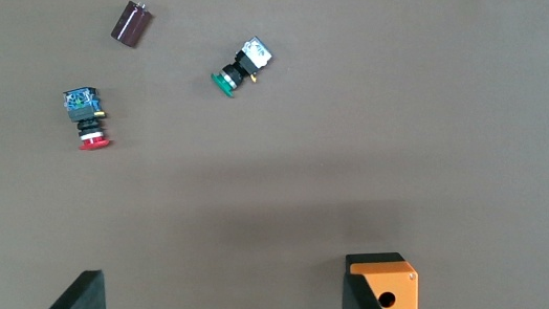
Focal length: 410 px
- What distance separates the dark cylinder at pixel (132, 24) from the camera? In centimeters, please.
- ~51 centimeters
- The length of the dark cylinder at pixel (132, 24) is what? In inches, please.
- ~2 inches
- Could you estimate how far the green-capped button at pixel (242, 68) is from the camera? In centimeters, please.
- ~51 centimeters
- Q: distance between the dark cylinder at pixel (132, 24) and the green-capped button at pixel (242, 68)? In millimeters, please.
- ~149 millimeters
